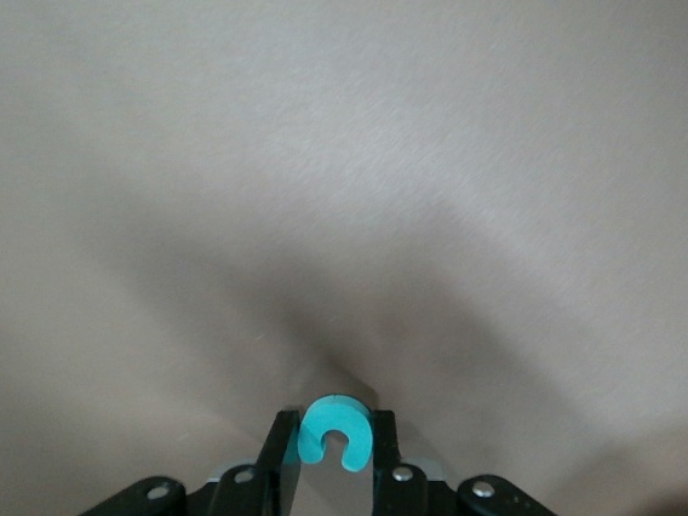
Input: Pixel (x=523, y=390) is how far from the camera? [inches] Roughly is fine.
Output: Maybe 6 in.
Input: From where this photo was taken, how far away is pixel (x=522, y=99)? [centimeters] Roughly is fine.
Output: Looks like 15 cm.
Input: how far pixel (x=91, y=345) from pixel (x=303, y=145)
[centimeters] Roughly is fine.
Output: Estimated: 10 cm.
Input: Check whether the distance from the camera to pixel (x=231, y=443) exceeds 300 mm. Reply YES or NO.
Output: NO.
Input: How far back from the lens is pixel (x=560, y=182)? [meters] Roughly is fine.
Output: Close to 0.15 m.
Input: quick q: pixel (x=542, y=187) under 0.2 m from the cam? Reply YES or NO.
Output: YES.
